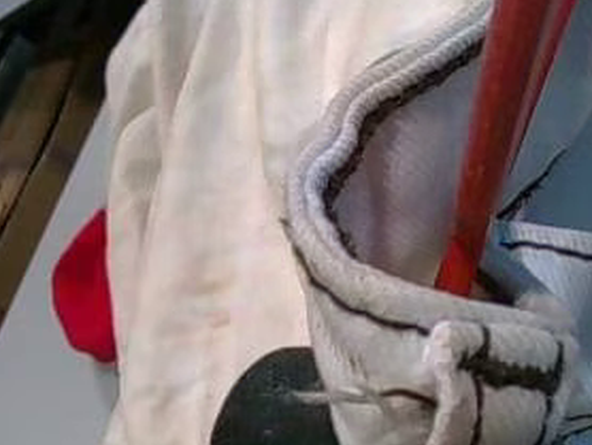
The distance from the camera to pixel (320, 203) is 0.067 m.
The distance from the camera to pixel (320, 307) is 0.065 m.
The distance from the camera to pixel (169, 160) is 0.244 m.
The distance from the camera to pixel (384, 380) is 0.060 m.
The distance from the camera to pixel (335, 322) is 0.064 m.
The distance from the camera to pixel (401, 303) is 0.060 m.
